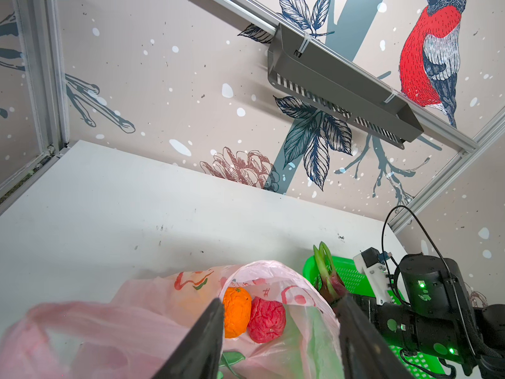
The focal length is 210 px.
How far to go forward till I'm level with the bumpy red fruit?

The bumpy red fruit: 17.0 cm.

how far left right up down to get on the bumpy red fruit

Roughly 2.1 cm left and 26.3 cm down.

